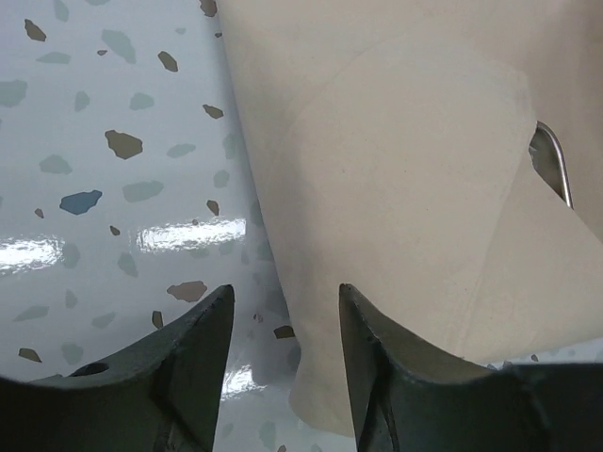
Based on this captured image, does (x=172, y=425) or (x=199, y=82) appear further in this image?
(x=199, y=82)

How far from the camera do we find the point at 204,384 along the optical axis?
98 mm

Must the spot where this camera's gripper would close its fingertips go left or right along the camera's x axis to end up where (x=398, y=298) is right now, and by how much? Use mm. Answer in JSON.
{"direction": "right", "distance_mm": 56}

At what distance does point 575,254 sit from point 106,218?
12.99 inches

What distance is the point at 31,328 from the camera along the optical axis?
17.3 centimetres

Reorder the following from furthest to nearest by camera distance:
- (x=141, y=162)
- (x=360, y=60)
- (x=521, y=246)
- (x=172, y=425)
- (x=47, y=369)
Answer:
(x=521, y=246) → (x=360, y=60) → (x=141, y=162) → (x=47, y=369) → (x=172, y=425)

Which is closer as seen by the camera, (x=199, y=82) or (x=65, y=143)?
(x=65, y=143)

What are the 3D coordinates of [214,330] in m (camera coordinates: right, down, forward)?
(-0.028, 0.030, 0.110)

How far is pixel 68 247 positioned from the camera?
183 millimetres

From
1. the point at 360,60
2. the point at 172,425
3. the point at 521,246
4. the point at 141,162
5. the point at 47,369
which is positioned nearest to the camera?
the point at 172,425

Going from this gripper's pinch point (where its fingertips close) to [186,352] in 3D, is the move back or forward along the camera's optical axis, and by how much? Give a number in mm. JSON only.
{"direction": "back", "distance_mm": 65}

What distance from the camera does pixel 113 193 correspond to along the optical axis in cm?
19.5

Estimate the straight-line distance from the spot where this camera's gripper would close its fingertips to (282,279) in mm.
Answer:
62

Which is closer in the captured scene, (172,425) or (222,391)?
(172,425)

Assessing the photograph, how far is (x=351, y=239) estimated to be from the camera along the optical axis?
7.56 inches

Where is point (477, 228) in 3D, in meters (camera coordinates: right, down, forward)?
(0.104, 0.000, 0.224)

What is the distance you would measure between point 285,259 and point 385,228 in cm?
5.7

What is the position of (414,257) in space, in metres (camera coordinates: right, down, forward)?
(0.058, 0.016, 0.201)

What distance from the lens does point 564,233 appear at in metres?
0.286

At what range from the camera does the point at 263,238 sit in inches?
8.98

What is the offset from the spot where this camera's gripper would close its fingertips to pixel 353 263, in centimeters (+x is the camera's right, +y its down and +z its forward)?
(3.2, -0.7, 4.2)

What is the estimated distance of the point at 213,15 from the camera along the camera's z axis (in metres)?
0.233

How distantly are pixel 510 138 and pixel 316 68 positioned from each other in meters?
0.148

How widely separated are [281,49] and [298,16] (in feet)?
0.129

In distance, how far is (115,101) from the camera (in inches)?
7.94

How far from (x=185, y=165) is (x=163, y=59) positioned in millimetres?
65

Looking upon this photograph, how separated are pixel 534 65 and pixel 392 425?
0.436 metres
